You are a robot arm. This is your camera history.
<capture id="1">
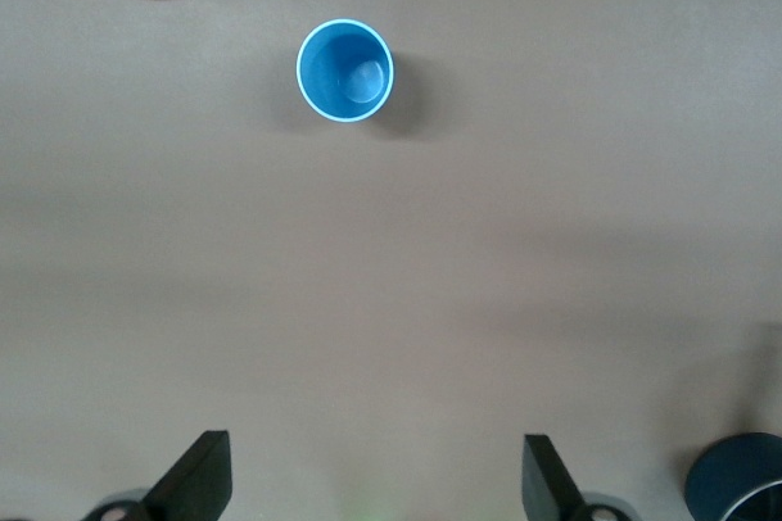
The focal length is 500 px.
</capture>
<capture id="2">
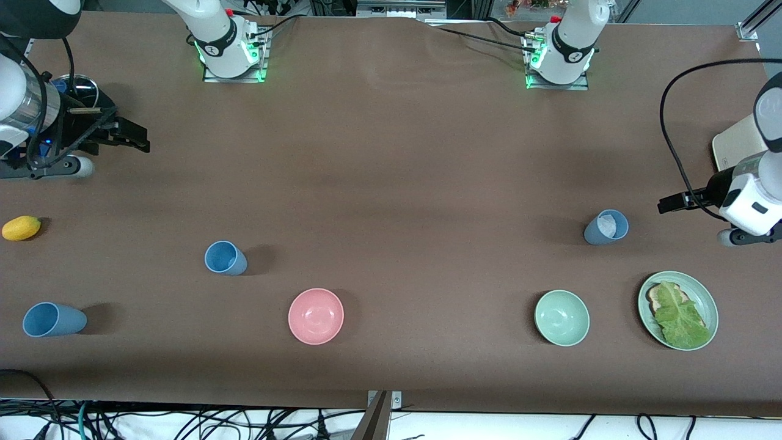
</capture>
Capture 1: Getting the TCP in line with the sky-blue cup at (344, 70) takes 2.2 inches left and 8.4 inches up.
